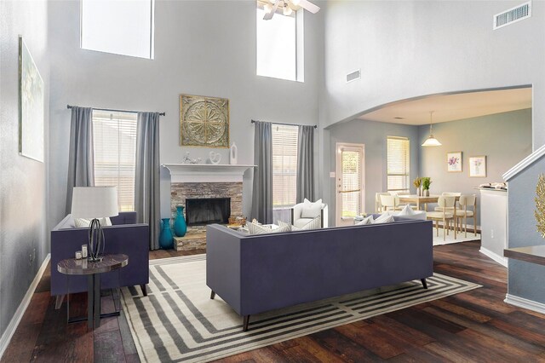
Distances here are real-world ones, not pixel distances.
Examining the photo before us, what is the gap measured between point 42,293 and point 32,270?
0.97 ft

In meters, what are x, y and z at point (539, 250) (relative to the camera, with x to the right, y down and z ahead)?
(2.05, 0.53, 2.72)

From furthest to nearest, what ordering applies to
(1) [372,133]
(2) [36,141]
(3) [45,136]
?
(1) [372,133]
(3) [45,136]
(2) [36,141]

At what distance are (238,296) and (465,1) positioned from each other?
5.21 meters

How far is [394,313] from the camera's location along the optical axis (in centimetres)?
326

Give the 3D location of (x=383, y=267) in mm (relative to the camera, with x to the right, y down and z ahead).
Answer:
(1121, 863, 3561)

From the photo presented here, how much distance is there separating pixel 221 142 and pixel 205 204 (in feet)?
4.13

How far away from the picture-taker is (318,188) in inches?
323

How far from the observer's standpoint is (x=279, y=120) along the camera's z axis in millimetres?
7707

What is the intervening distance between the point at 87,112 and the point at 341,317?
203 inches

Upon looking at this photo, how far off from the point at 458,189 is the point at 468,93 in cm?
404

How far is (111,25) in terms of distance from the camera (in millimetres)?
6309

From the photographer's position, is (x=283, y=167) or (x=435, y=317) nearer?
(x=435, y=317)

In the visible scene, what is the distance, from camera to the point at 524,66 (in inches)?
175

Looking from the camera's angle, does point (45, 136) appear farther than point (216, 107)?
No

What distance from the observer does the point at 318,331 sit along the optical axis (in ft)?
9.45

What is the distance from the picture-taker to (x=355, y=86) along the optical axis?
7090mm

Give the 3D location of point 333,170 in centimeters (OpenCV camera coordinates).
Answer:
(146, -26, 847)

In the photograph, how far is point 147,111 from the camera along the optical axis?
20.9ft

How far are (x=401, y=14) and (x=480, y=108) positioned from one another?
9.85ft

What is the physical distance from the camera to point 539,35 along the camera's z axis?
4.32 m

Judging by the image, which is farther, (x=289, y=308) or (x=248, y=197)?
(x=248, y=197)

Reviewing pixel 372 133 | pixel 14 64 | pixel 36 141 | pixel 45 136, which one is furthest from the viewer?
pixel 372 133
